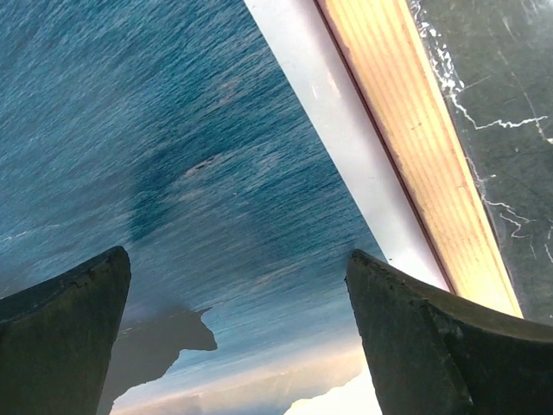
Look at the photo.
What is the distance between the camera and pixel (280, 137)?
roughly 12.7 centimeters

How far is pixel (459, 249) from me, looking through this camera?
roughly 13.3 centimeters

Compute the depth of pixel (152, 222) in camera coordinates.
roughly 14.5 centimeters

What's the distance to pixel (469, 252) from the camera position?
roughly 13.3 centimeters

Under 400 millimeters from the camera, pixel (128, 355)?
yes

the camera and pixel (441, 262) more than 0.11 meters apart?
yes

